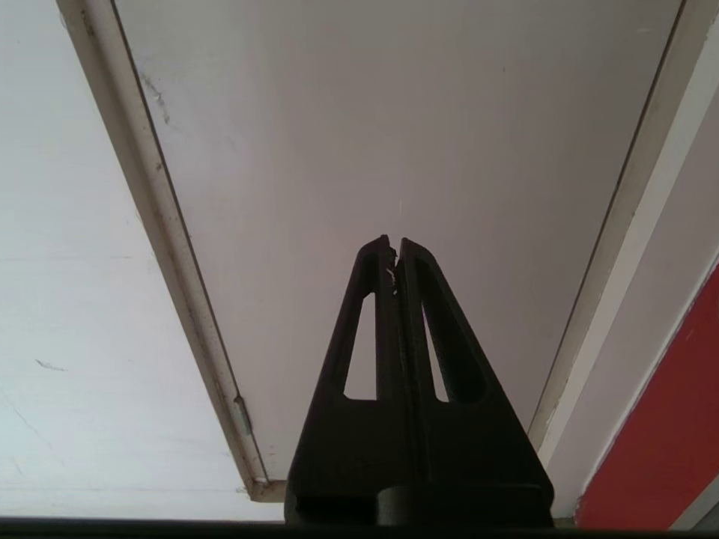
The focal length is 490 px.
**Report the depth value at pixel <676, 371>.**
The camera is 63.7 cm from pixel <676, 371>.

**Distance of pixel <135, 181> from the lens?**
Pixel <135, 181> sits about 51.6 cm away.

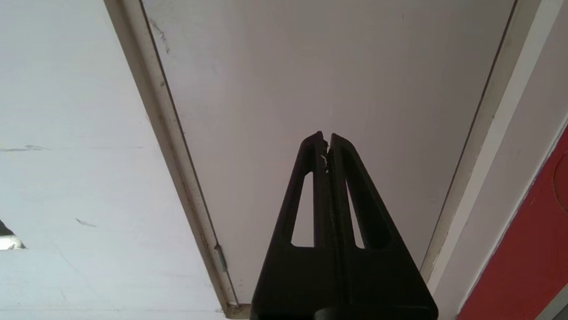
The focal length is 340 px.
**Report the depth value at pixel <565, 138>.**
The camera is 50.8 cm from pixel <565, 138>.

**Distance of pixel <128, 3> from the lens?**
Pixel <128, 3> sits about 45.8 cm away.

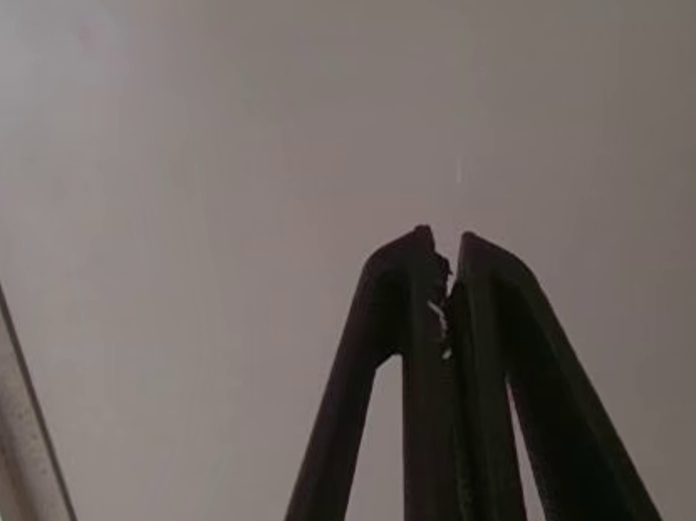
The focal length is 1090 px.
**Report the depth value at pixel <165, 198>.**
The camera is 57.2 cm from pixel <165, 198>.

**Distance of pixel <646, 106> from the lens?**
Pixel <646, 106> sits about 53.6 cm away.

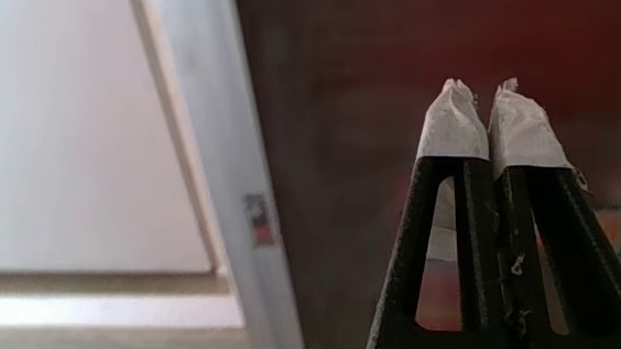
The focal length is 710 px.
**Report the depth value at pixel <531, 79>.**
The camera is 66.8 cm from pixel <531, 79>.

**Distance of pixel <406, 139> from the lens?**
Pixel <406, 139> sits about 74.3 cm away.

